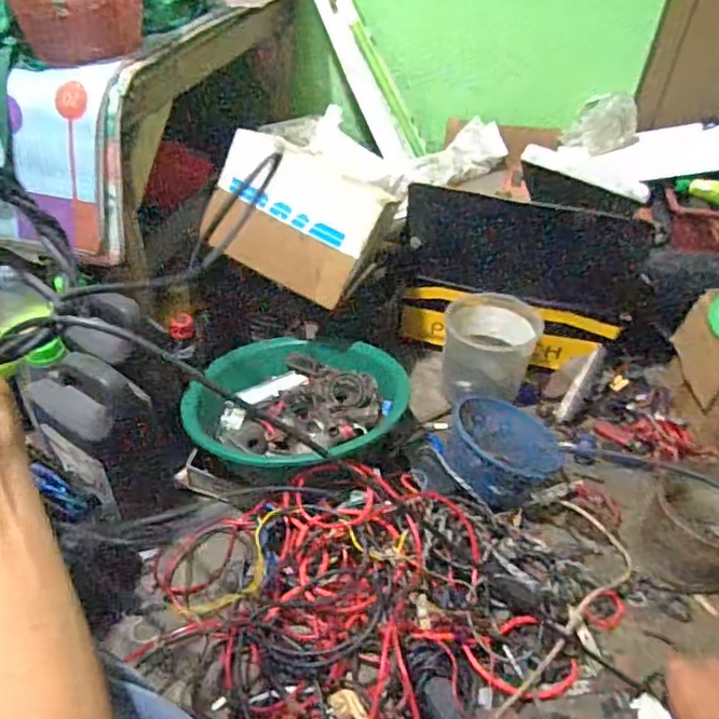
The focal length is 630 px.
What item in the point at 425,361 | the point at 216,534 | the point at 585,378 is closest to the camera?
the point at 216,534

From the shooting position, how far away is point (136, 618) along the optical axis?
0.814 m

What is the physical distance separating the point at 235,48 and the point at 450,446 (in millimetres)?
757

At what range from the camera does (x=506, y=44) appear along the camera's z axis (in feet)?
4.218

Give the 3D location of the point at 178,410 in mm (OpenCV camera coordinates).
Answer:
(-287, 82, 960)

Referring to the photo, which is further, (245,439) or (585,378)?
(585,378)

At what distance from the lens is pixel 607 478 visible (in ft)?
3.486

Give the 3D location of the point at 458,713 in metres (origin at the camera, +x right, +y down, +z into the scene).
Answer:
(0.116, 0.422, 0.737)

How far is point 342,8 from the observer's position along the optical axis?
1.201 m

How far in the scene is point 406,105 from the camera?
1.345 meters

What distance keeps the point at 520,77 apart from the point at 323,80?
1.287 ft

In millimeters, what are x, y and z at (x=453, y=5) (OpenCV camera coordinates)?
(172, -667, 1261)

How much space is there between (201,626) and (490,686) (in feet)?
1.256

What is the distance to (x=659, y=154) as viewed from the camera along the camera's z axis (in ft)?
3.875

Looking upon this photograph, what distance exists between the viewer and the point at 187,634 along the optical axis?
2.655ft

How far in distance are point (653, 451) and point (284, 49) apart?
0.984 metres

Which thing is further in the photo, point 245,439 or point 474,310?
point 474,310

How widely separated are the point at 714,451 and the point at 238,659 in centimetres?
83.1

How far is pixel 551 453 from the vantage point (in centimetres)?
108.8

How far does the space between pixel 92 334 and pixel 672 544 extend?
89.9 cm

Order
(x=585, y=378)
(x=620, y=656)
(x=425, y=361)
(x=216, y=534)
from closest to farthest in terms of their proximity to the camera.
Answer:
1. (x=620, y=656)
2. (x=216, y=534)
3. (x=585, y=378)
4. (x=425, y=361)

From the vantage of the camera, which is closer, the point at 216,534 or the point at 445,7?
the point at 216,534

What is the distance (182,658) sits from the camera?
78.4 cm
